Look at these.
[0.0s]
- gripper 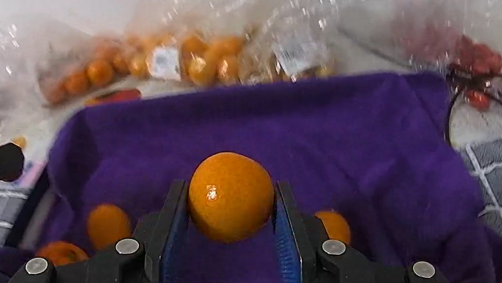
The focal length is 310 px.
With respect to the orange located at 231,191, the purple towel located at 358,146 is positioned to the right in the frame.
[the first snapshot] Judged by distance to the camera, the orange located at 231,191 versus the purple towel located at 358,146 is closer.
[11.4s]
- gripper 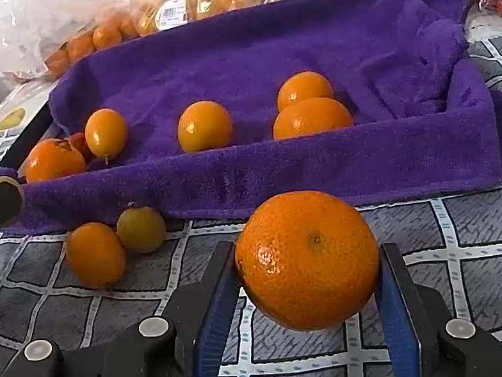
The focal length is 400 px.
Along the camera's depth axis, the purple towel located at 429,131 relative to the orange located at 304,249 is farther.
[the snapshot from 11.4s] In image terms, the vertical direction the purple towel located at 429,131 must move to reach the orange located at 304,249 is down.
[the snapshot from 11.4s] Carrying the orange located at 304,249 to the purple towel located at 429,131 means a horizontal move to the right in the frame.
